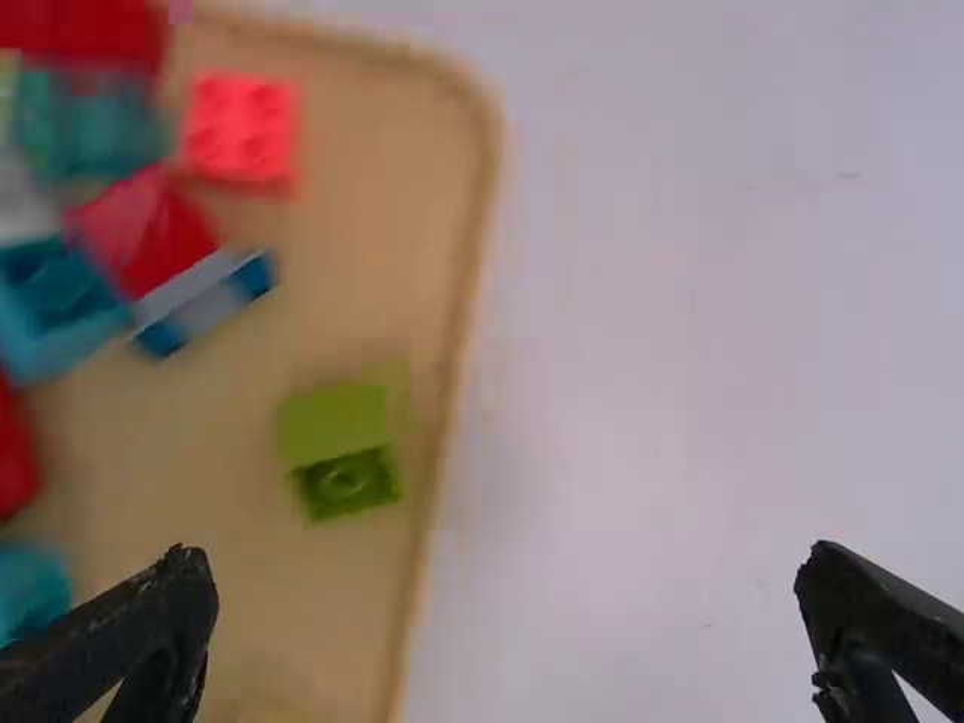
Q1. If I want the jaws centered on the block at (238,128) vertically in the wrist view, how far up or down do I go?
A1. Roughly 59 millimeters up.

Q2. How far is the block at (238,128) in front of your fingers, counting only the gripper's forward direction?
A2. That'd be 133 millimeters.

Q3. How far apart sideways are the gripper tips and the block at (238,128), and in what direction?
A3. I'd say 83 millimeters to the left.

